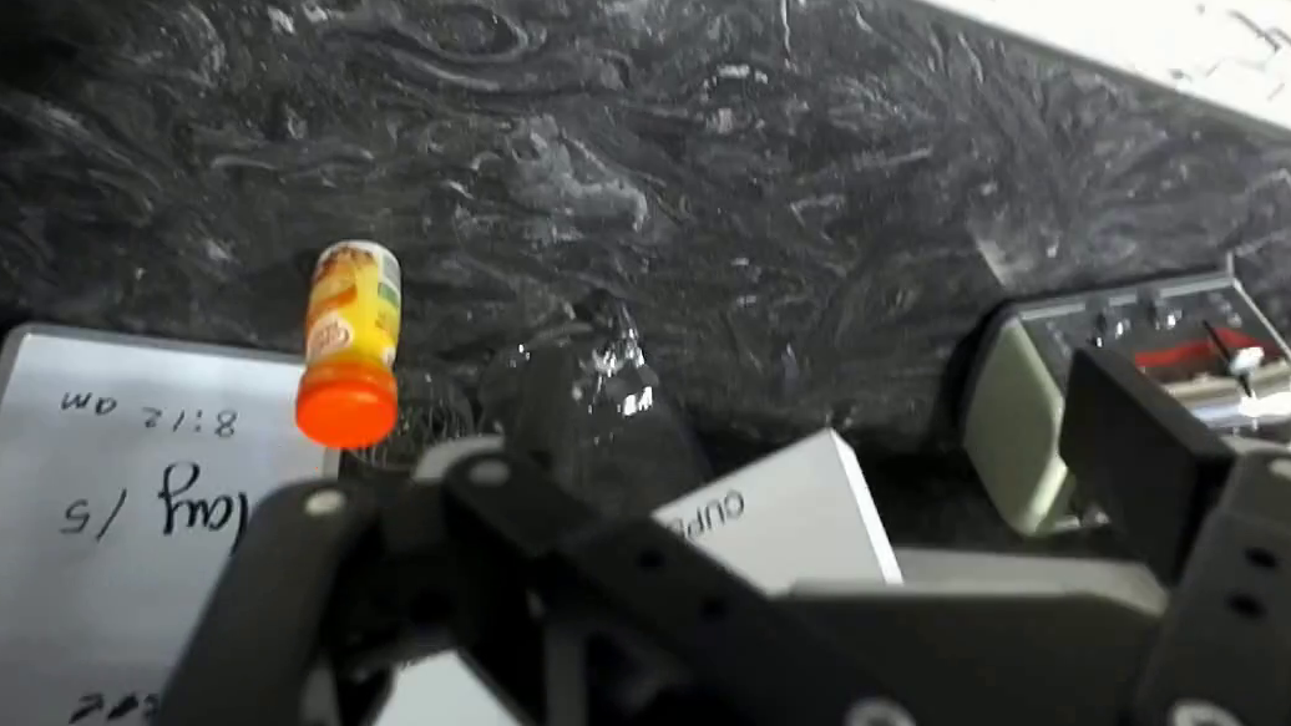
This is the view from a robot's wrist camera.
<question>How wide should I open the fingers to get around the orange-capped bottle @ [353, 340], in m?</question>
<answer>0.071</answer>
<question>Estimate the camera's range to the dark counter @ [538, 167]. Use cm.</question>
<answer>75.0</answer>
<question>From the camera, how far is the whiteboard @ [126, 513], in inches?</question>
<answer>29.4</answer>
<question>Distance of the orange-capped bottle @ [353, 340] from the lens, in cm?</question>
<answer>71.5</answer>
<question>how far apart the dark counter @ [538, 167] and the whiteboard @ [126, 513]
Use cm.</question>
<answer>43.9</answer>
